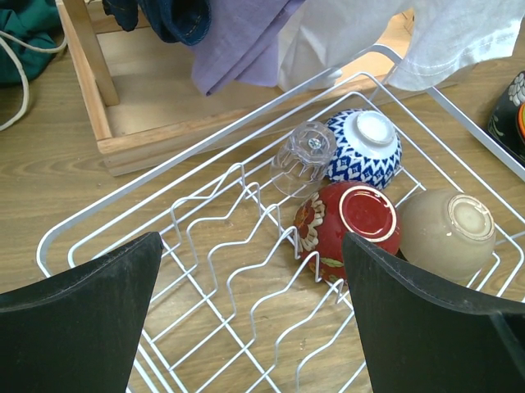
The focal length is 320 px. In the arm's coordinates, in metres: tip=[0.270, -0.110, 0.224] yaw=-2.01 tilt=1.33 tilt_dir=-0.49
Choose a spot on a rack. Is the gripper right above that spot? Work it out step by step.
Rack: pixel (241, 318)
Where the gripper would land: (221, 304)
Gap right in the image ≈ 0.022 m
Gap up in the image ≈ -0.013 m
Image right, in the arm's axes = (cos(yaw), sin(yaw)) = (cos(-2.01), sin(-2.01)) = (-0.425, -0.905)
Image up, in the arm's axes = (-sin(yaw), cos(yaw)) = (0.905, -0.425)
Move = gap right × image right + gap up × image up = 0.022 × (-0.425, -0.905) + (-0.013) × (0.905, -0.425) = (-0.021, -0.014) m
Goal = tip + move = (0.270, -0.110) + (-0.021, -0.014) = (0.249, -0.124) m
Distance to move = √((-0.021)² + (-0.014)²) = 0.025 m
Lined up (within 0.02 m)? 0.025 ≥ 0.02, so no
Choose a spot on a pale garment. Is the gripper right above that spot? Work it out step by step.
Pale garment: pixel (458, 34)
Where the gripper would land: (221, 304)
Gap right in the image ≈ 0.136 m
Gap up in the image ≈ 0.147 m
Image right, in the arm's axes = (cos(yaw), sin(yaw)) = (cos(-2.01), sin(-2.01)) = (-0.425, -0.905)
Image up, in the arm's axes = (-sin(yaw), cos(yaw)) = (0.905, -0.425)
Move = gap right × image right + gap up × image up = 0.136 × (-0.425, -0.905) + 0.147 × (0.905, -0.425) = (0.075, -0.186) m
Goal = tip + move = (0.270, -0.110) + (0.075, -0.186) = (0.345, -0.296) m
Distance to move = √(0.075² + (-0.186)²) = 0.201 m
Lined up (within 0.02 m)? 0.201 ≥ 0.02, so no
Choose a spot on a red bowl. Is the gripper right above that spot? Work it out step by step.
Red bowl: pixel (345, 206)
Where the gripper would land: (221, 304)
Gap right in the image ≈ 0.108 m
Gap up in the image ≈ 0.081 m
Image right, in the arm's axes = (cos(yaw), sin(yaw)) = (cos(-2.01), sin(-2.01)) = (-0.425, -0.905)
Image up, in the arm's axes = (-sin(yaw), cos(yaw)) = (0.905, -0.425)
Move = gap right × image right + gap up × image up = 0.108 × (-0.425, -0.905) + 0.081 × (0.905, -0.425) = (0.027, -0.132) m
Goal = tip + move = (0.270, -0.110) + (0.027, -0.132) = (0.297, -0.242) m
Distance to move = √(0.027² + (-0.132)²) = 0.135 m
Lined up (within 0.02 m)? 0.135 ≥ 0.02, so no
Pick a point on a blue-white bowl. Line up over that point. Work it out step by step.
Blue-white bowl: pixel (367, 157)
Where the gripper would land: (221, 304)
Gap right in the image ≈ 0.151 m
Gap up in the image ≈ 0.155 m
Image right, in the arm's axes = (cos(yaw), sin(yaw)) = (cos(-2.01), sin(-2.01)) = (-0.425, -0.905)
Image up, in the arm's axes = (-sin(yaw), cos(yaw)) = (0.905, -0.425)
Move = gap right × image right + gap up × image up = 0.151 × (-0.425, -0.905) + 0.155 × (0.905, -0.425) = (0.076, -0.203) m
Goal = tip + move = (0.270, -0.110) + (0.076, -0.203) = (0.346, -0.313) m
Distance to move = √(0.076² + (-0.203)²) = 0.217 m
Lined up already (within 0.02 m)? 0.217 ≥ 0.02, so no
